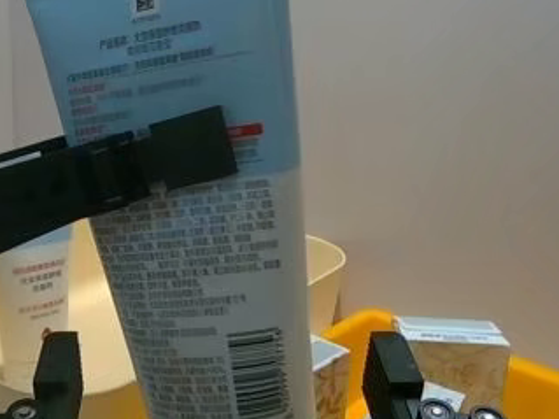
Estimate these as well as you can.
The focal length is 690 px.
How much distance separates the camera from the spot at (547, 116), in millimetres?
502
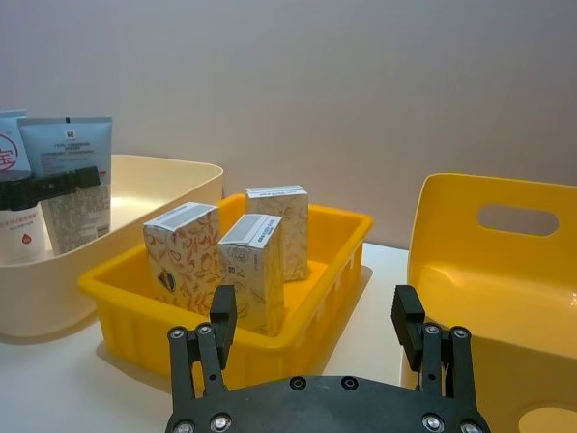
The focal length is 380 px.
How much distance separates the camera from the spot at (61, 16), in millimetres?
607
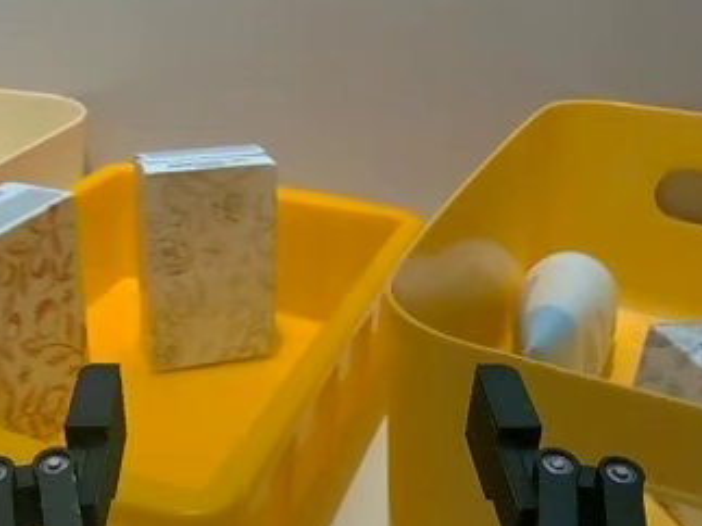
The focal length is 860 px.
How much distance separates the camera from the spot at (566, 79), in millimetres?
470
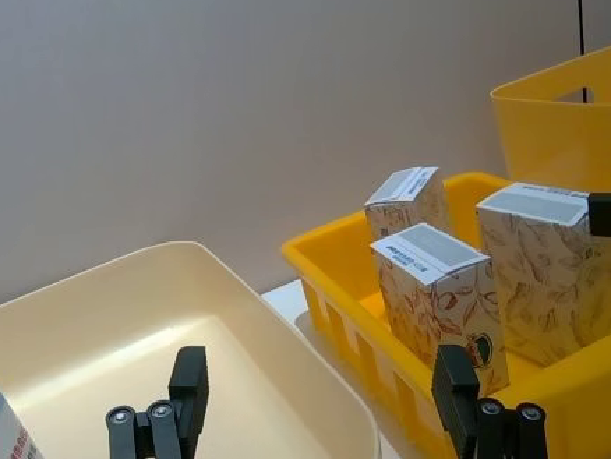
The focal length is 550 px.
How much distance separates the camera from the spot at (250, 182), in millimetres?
484
